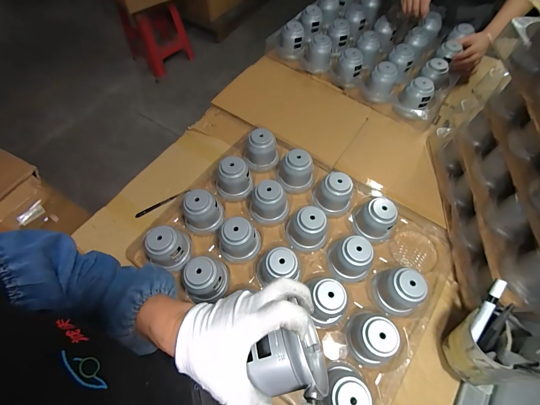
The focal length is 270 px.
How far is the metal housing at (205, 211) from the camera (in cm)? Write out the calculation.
Endpoints: (203, 188), (203, 233)
True size ≈ 9.8 cm
Size in the image = 233 - 188 = 45 px
Depth = focal length × true size / size in the image = 270 × 9.8 / 45 = 58.8 cm
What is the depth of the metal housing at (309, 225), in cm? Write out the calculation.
Endpoints: (307, 206), (307, 251)
True size ≈ 9.6 cm
Size in the image = 251 - 206 = 45 px
Depth = focal length × true size / size in the image = 270 × 9.6 / 45 = 57.6 cm
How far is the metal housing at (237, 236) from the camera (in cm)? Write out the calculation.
Endpoints: (239, 216), (239, 262)
True size ≈ 9.4 cm
Size in the image = 262 - 216 = 46 px
Depth = focal length × true size / size in the image = 270 × 9.4 / 46 = 55.2 cm
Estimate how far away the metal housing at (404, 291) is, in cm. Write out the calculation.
Endpoints: (373, 291), (428, 291)
True size ≈ 10.4 cm
Size in the image = 428 - 373 = 55 px
Depth = focal length × true size / size in the image = 270 × 10.4 / 55 = 51.1 cm
